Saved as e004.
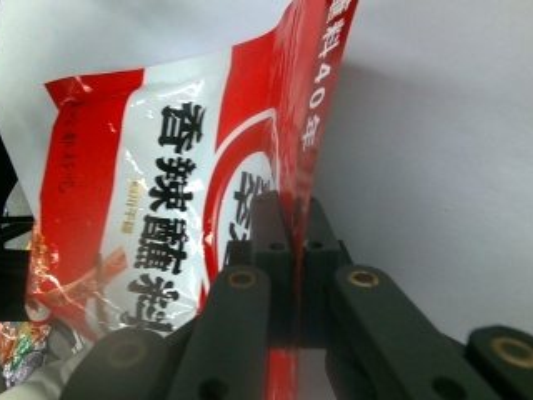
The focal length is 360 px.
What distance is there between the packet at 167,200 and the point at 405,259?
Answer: 10.6 centimetres
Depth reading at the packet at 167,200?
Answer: 16.8 centimetres
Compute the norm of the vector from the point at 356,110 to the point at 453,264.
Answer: 6.1 centimetres
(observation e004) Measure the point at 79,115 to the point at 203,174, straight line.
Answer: 9.2 centimetres
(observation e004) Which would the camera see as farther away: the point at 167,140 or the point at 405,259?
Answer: the point at 167,140
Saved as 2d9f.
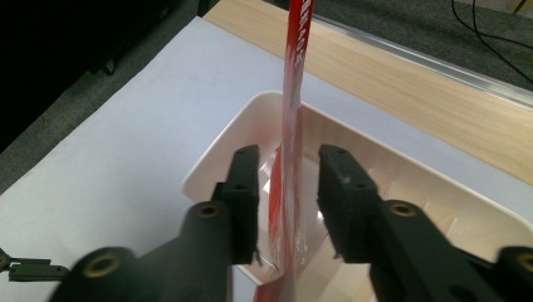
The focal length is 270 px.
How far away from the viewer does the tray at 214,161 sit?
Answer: 24.9 centimetres
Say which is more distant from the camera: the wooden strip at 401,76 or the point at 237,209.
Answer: the wooden strip at 401,76
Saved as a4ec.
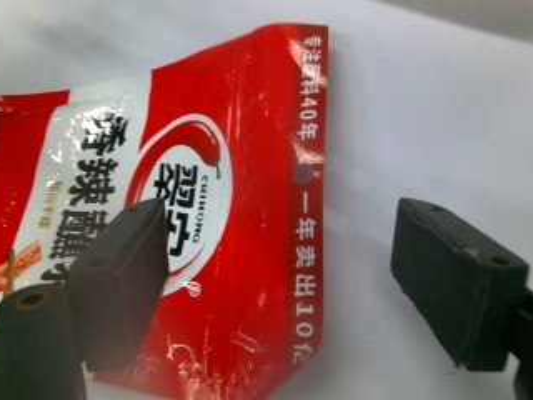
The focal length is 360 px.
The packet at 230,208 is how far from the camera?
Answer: 14.3 centimetres
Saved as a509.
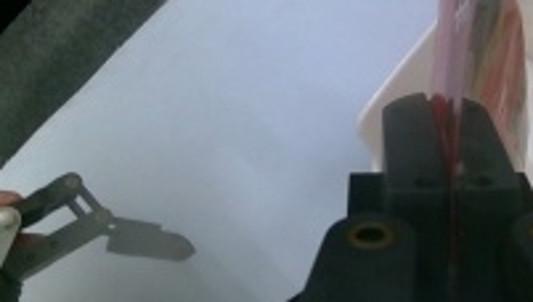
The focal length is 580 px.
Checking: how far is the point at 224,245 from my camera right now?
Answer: 40.3 centimetres
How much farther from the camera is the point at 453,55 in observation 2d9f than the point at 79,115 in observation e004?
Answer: 99.5 centimetres
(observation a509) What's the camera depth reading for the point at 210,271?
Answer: 40.1 centimetres
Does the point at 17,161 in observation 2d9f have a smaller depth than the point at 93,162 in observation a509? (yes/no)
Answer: no
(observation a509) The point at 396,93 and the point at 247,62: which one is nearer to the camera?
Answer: the point at 396,93
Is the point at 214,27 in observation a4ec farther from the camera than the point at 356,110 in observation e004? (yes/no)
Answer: yes
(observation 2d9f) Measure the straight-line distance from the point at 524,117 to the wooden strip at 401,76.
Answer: 14.5 centimetres
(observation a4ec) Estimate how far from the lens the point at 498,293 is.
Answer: 6.7 centimetres
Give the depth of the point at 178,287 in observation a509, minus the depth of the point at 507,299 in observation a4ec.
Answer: 34.1 centimetres
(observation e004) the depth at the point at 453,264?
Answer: 10.8 centimetres
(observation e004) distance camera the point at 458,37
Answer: 11.8 centimetres
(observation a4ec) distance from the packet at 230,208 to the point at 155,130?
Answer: 7.0 centimetres
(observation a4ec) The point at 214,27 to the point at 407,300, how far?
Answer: 17.1 centimetres
